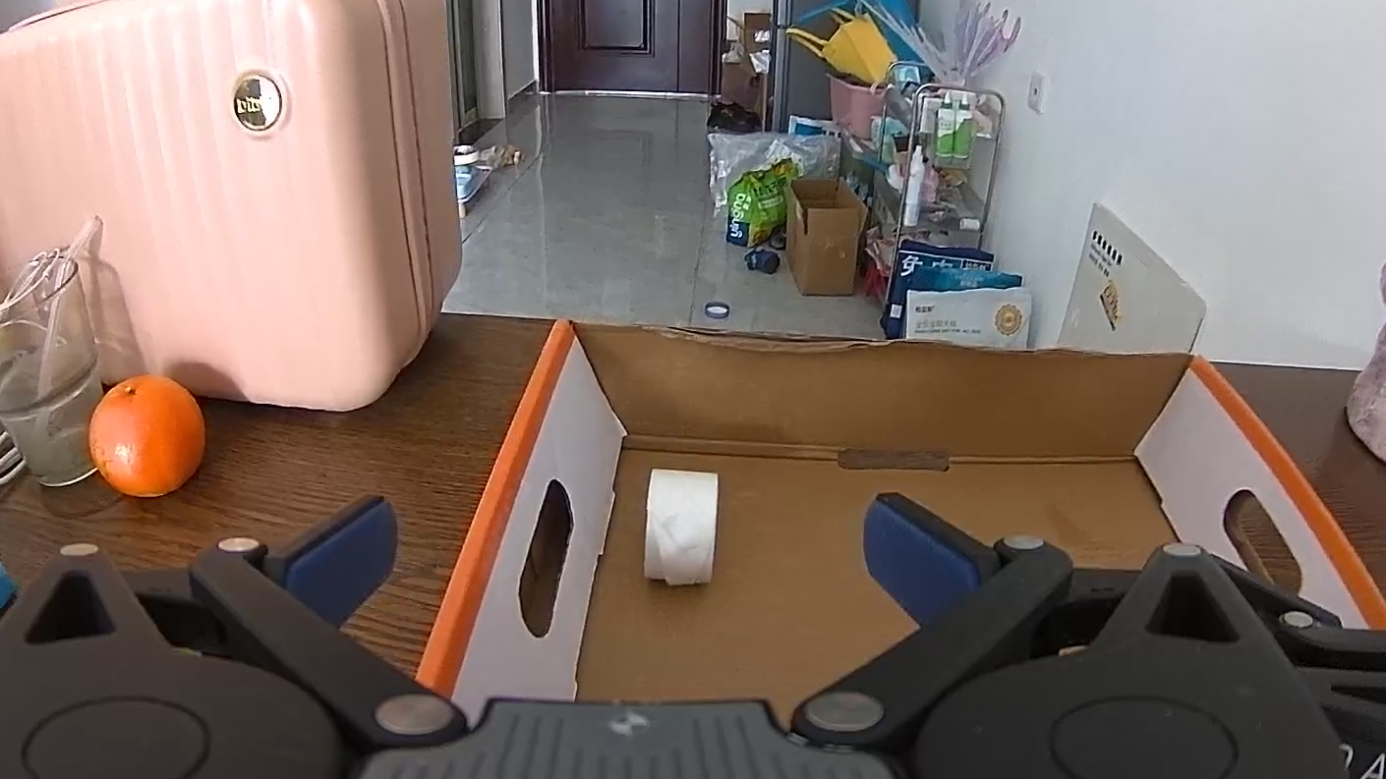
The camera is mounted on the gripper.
[request] how wide would u say the white tape roll at (682, 500) is
a. 8 mm
b. 26 mm
c. 14 mm
d. 47 mm
[reply] b
[request] What's the 3D distance the pink suitcase at (245, 101) to the white tape roll at (682, 500)?
a. 1203 mm
b. 548 mm
c. 2643 mm
d. 249 mm
[reply] d
[request] Say the depth of the pink suitcase.
a. 1228 mm
b. 134 mm
c. 587 mm
d. 281 mm
[reply] d
